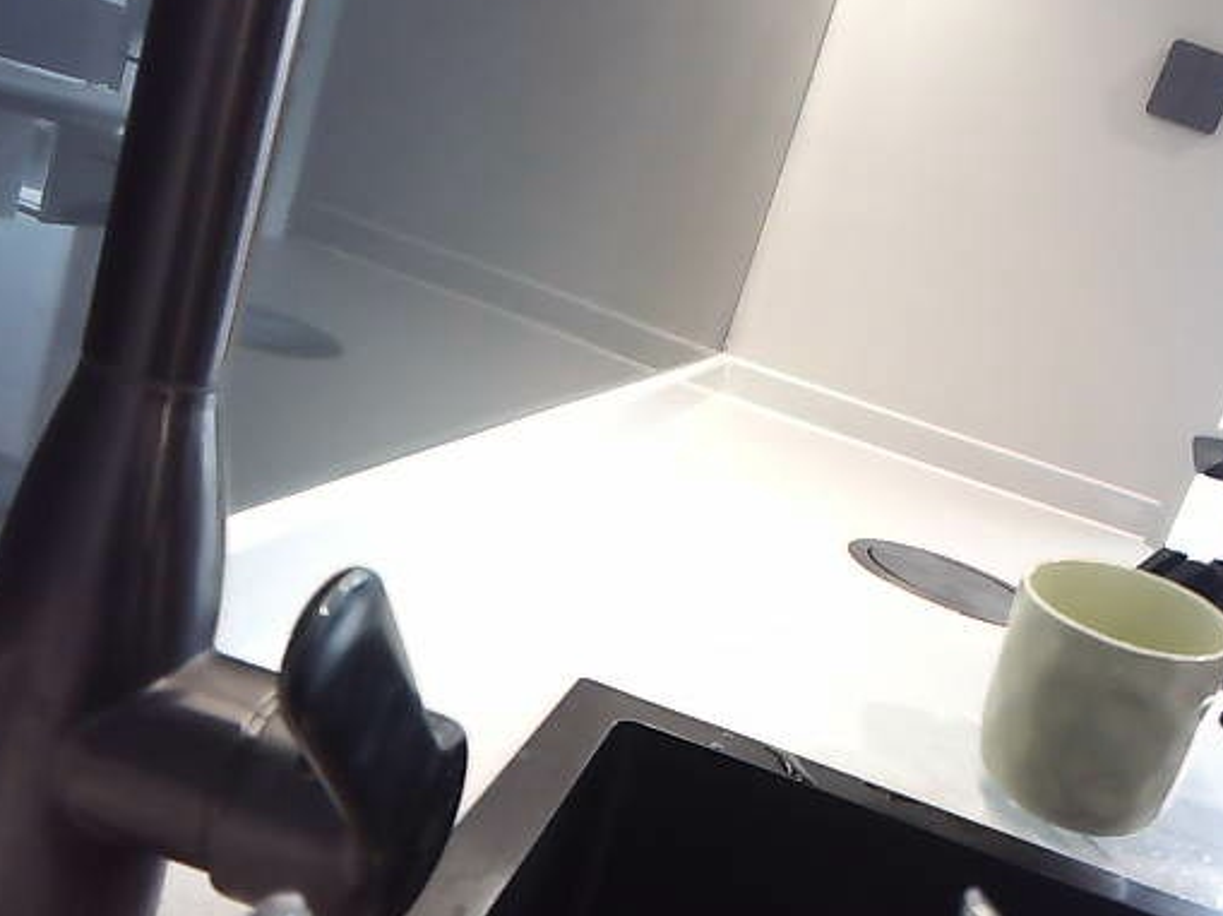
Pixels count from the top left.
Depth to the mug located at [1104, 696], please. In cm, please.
44.7 centimeters
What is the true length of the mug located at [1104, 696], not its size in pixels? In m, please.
0.125 meters
